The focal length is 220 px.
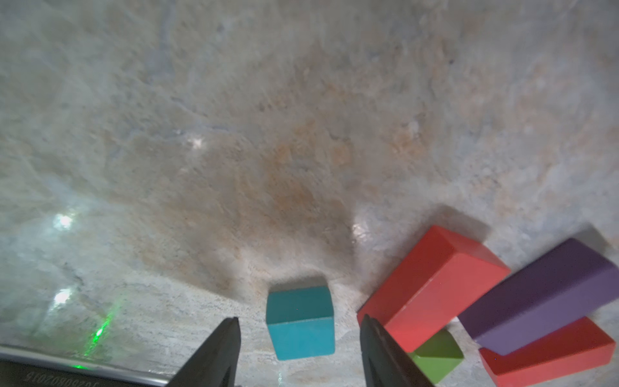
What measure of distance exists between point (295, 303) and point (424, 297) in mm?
52

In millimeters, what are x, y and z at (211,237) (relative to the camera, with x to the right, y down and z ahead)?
(-34, 12, 82)

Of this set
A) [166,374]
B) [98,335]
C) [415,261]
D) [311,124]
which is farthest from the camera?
[166,374]

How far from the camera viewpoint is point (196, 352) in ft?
0.23

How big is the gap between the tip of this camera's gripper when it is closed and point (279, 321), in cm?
1.2

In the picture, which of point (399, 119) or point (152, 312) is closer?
point (399, 119)

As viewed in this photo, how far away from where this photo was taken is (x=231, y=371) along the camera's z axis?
0.08m

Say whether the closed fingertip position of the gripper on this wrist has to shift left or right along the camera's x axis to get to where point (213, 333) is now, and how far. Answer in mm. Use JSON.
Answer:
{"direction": "left", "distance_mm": 32}

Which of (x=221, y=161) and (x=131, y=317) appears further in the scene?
(x=131, y=317)

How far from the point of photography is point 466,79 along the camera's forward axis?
59mm

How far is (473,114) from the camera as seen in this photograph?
6.4 centimetres

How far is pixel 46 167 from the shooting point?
0.07m

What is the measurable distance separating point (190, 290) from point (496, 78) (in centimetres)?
12.9

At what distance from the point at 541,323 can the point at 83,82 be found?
19.1 centimetres

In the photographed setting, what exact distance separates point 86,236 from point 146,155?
0.137ft

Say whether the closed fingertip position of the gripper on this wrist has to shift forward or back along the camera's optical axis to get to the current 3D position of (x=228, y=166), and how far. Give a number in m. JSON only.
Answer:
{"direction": "back", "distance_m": 0.027}

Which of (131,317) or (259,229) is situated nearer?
(259,229)

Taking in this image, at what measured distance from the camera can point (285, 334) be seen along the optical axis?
3.59 inches

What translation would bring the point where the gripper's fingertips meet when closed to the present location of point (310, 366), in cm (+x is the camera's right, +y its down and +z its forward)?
(0.6, 4.5, 4.0)

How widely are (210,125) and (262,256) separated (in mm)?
50

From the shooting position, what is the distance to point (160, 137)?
0.06 metres

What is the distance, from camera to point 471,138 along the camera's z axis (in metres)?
0.07

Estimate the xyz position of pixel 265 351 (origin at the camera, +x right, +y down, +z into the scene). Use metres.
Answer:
(-0.020, 0.080, 0.124)

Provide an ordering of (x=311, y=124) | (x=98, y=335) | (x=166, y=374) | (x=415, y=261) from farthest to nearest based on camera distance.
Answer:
1. (x=166, y=374)
2. (x=98, y=335)
3. (x=415, y=261)
4. (x=311, y=124)

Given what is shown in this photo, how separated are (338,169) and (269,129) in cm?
2.5

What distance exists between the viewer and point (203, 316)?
0.10 m

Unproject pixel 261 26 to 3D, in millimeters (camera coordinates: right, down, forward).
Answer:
(-10, -39, 52)
